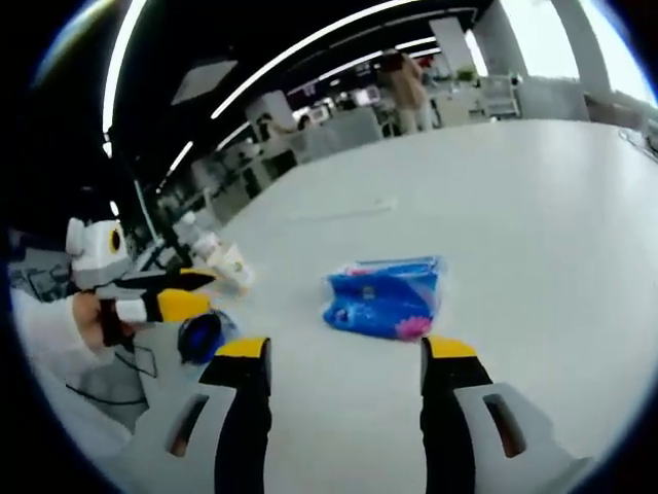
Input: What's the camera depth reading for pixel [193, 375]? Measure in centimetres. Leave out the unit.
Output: 24.2
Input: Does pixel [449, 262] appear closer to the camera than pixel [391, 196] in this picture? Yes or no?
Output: yes
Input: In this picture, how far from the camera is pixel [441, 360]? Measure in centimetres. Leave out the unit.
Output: 7.3
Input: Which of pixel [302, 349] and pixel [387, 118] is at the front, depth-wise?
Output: pixel [302, 349]
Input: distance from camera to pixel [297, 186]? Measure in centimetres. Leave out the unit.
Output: 81.1
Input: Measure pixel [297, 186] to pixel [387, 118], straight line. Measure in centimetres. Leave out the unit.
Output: 245.6
